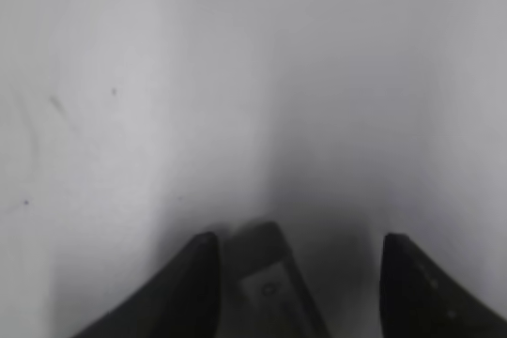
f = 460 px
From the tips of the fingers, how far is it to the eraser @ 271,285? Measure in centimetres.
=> 0.7cm.
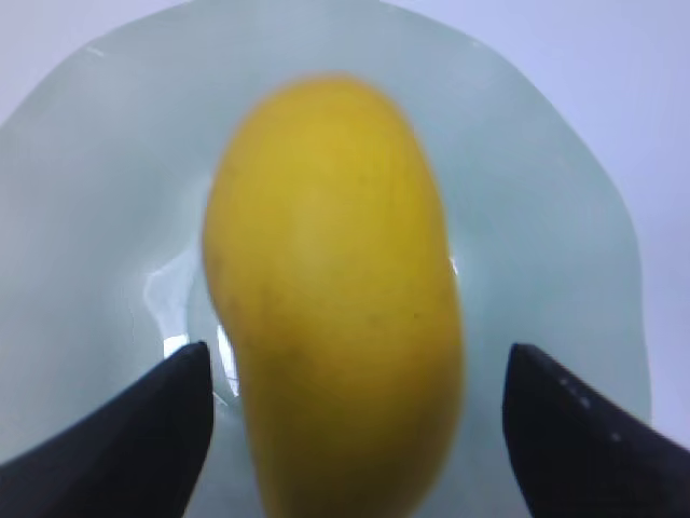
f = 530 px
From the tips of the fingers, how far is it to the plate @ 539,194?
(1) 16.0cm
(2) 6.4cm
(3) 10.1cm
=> 3
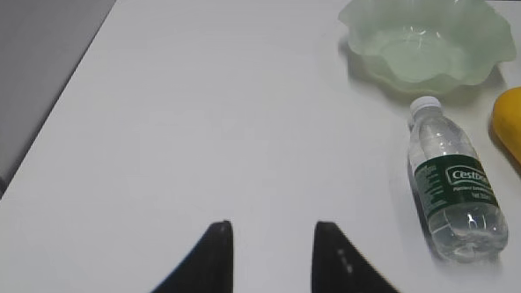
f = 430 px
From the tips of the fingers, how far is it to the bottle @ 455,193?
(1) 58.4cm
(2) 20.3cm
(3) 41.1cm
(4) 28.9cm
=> 4
